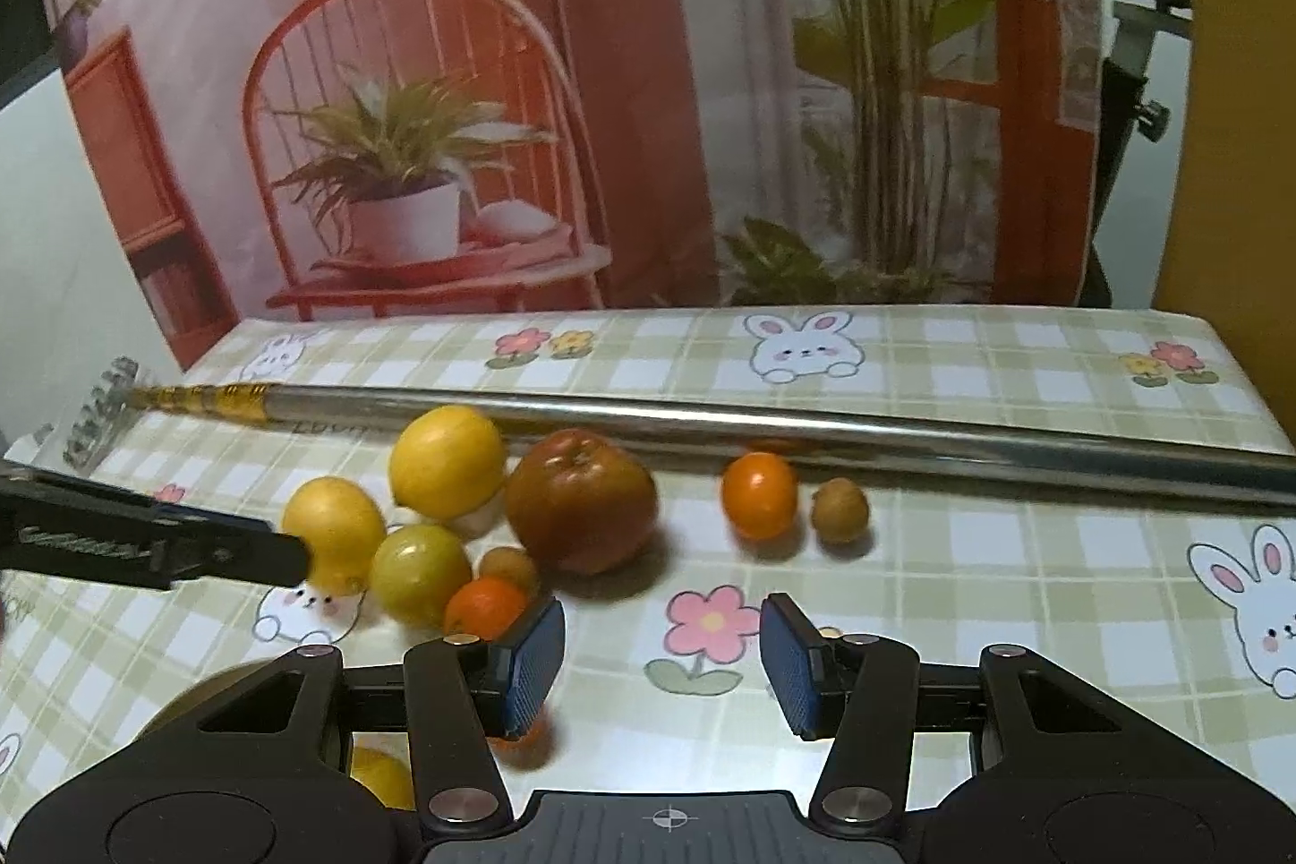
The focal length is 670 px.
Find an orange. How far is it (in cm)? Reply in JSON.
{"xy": [760, 483], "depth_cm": 29.0}
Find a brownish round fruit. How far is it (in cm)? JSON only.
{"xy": [581, 503], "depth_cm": 27.4}
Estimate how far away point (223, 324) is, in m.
0.792
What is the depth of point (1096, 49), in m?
0.436
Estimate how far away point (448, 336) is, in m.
0.512
